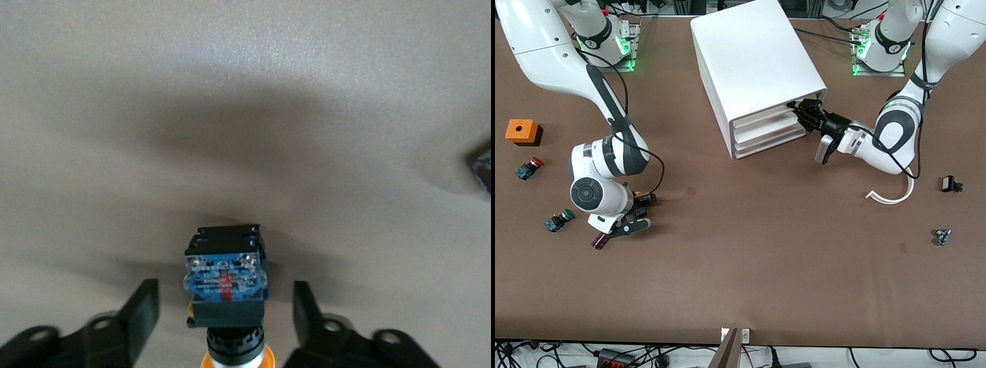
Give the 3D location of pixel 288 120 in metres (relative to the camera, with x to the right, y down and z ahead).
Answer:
(0.019, -0.029, 0.134)

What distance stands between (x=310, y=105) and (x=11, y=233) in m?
0.17

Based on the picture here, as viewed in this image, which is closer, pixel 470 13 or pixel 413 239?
pixel 470 13

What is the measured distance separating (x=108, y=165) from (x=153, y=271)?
6.2 centimetres

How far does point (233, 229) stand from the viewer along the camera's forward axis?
14.6 cm

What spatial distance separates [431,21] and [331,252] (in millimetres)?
111

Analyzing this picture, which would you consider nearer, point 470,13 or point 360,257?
point 470,13

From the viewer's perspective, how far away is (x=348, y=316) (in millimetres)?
164

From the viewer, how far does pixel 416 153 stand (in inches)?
5.31

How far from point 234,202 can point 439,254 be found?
10.7 cm

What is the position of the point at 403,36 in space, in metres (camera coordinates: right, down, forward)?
(0.064, -0.061, 0.121)

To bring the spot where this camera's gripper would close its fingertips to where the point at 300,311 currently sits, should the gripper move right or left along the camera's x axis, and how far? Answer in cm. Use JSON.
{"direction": "right", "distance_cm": 3.4}

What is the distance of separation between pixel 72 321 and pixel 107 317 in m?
0.02

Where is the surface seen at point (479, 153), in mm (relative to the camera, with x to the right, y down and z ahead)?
(105, -14, 133)

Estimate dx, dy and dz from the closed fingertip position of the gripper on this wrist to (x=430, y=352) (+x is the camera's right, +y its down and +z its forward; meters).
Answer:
(0.115, 0.036, 0.005)

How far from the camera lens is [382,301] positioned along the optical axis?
0.525ft

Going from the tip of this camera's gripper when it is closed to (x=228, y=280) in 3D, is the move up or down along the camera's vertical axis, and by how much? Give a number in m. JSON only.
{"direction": "up", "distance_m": 0.018}

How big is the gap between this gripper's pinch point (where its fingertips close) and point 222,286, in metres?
0.04

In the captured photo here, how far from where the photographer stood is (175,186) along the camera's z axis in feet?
0.48

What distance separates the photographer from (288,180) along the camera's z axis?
142mm

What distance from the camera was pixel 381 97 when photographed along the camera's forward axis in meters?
0.13

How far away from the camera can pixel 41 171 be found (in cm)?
14.8

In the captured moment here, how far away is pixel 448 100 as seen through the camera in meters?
0.13

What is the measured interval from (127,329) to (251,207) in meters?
0.07

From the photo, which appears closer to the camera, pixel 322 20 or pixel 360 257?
pixel 322 20
